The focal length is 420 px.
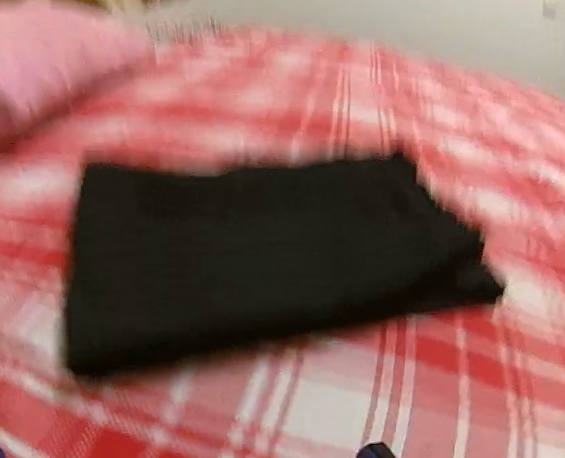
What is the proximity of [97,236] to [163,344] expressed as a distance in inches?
4.14

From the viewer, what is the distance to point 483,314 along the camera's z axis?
29.1cm

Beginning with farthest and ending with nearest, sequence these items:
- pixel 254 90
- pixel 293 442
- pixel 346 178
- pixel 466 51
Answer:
pixel 466 51 → pixel 254 90 → pixel 346 178 → pixel 293 442

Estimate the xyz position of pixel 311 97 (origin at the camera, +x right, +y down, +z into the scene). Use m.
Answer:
(0.055, -0.219, 0.672)

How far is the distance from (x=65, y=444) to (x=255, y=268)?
5.94 inches

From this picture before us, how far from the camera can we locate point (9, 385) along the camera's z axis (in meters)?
0.20

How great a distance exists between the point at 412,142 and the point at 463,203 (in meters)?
0.15

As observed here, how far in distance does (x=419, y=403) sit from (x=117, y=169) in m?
0.29

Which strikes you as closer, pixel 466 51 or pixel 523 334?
pixel 523 334

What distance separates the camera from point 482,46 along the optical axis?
6.466 feet

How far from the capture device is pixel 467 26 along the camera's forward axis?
1920 mm

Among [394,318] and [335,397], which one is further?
[394,318]

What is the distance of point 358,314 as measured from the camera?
0.25 metres

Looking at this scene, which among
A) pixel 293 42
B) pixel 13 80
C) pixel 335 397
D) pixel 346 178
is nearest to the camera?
pixel 335 397

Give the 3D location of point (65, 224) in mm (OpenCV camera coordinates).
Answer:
(-183, -10, 324)

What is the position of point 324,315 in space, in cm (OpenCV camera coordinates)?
(2.5, 4.8, 23.4)

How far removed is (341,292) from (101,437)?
15.9 cm

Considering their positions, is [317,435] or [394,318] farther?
[394,318]

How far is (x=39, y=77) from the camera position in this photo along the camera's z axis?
0.46 meters

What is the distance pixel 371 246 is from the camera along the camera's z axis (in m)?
0.28

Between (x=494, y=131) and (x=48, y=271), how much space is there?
75.4 cm

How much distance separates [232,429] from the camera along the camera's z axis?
199 mm

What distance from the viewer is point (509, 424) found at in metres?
0.21
